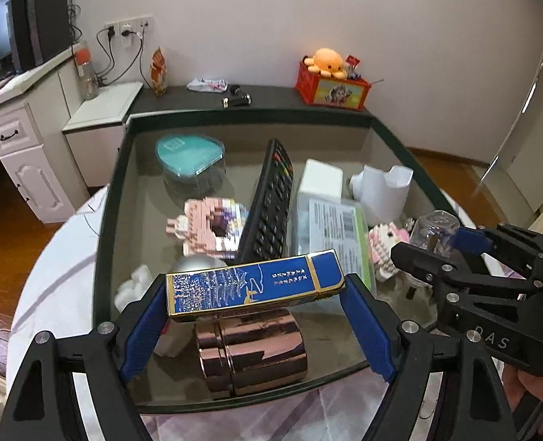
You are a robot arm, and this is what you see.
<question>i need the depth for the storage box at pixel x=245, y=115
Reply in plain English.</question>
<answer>The storage box at pixel x=245, y=115 is at a depth of 22.9 centimeters.</answer>
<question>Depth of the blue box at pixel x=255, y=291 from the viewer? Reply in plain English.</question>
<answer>The range from the camera to the blue box at pixel x=255, y=291 is 9.9 centimeters.</answer>
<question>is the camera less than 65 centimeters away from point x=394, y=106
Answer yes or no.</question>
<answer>no</answer>
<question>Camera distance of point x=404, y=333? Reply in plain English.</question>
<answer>Looking through the camera, point x=404, y=333 is about 7.0 centimeters away.</answer>
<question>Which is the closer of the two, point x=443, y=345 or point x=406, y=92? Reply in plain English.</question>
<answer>Measured from the camera, the closer of point x=443, y=345 and point x=406, y=92 is point x=443, y=345.</answer>
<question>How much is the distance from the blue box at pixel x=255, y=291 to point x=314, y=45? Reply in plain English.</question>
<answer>Between the blue box at pixel x=255, y=291 and point x=314, y=45, the distance is 132.8 centimeters.</answer>
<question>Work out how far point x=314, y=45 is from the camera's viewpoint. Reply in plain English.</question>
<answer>Along the camera's viewing axis, point x=314, y=45 is 102.1 centimeters out.</answer>
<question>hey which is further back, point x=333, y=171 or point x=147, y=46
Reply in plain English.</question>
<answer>Of point x=333, y=171 and point x=147, y=46, the more distant from the viewpoint is point x=147, y=46.</answer>
